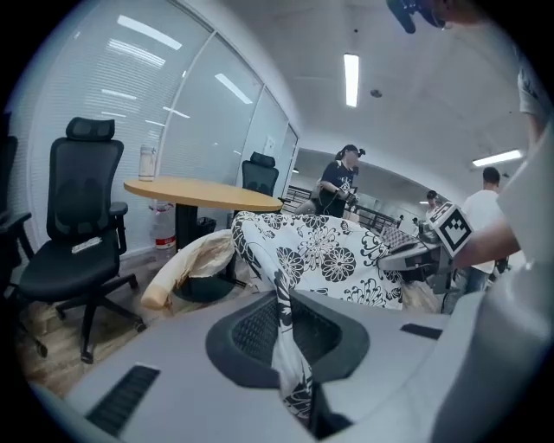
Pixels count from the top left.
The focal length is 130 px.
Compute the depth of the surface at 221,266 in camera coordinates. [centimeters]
28.7 centimeters

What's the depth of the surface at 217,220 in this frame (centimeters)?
175.0 centimeters

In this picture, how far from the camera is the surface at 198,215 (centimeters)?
143.4 centimeters

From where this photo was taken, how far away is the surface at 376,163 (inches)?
105.5 inches

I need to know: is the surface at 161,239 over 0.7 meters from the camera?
Yes

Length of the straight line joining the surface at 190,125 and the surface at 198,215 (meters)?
0.988 meters

